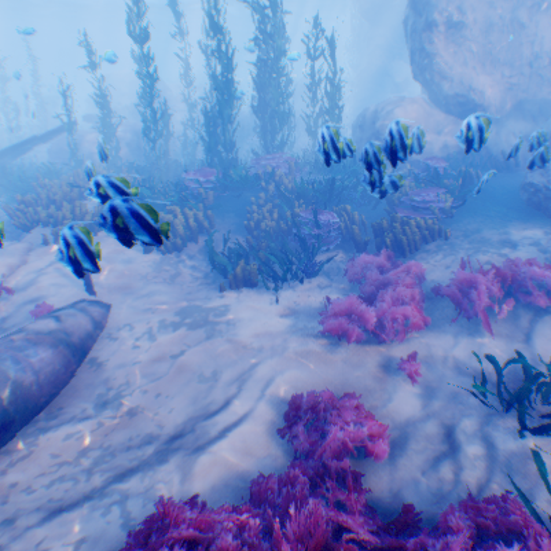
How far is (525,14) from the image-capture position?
533 inches

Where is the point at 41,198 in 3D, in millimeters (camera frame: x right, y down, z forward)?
(-7117, -2486, 14069)

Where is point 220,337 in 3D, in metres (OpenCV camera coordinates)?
(-0.86, 0.96, 7.60)

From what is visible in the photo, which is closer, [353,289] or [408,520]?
[408,520]

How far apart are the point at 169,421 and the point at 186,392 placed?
1.85 feet

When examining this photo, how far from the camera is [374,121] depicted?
623 inches

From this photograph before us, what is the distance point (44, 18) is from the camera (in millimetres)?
55058

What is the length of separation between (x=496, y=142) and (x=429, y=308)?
8332 mm

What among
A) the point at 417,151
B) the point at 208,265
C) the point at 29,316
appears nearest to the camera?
the point at 417,151

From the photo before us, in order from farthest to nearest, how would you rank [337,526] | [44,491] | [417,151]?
[417,151] > [44,491] > [337,526]

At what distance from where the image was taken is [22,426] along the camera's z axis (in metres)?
5.95

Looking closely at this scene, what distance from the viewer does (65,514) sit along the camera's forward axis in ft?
15.0

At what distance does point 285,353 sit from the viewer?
23.1 ft

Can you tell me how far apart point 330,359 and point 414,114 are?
10880 mm

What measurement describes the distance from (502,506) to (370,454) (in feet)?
4.59

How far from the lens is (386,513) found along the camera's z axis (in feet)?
14.7

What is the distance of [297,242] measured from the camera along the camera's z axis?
1066cm

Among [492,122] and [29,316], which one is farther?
[492,122]

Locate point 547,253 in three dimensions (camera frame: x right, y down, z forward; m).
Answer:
(5.30, -0.45, 8.10)

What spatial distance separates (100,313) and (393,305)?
16.8ft

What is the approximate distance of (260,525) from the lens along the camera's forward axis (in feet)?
11.8

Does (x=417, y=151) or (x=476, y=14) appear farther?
(x=476, y=14)

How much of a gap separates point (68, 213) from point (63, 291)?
2.88 m
